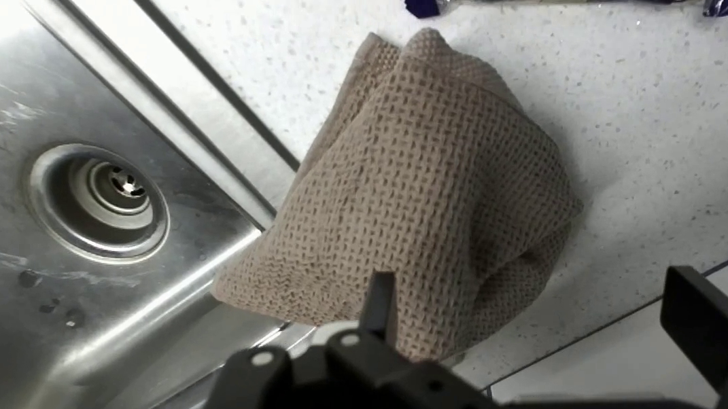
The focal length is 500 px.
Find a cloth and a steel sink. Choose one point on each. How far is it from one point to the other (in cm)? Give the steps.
Cloth: at (433, 185), depth ≈ 21.0 cm
Steel sink: at (38, 102), depth ≈ 38.4 cm
Difference in the image plane ≈ 31.7 cm
Depth difference = 38.4 - 21.0 = 17.4 cm
Total distance = sqrt(difference in the image plane^2 + depth difference^2) = sqrt(31.7^2 + 17.4^2) = 36.2 cm
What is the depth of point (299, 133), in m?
0.271
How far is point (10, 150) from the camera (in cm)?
40.4
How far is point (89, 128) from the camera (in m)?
0.398
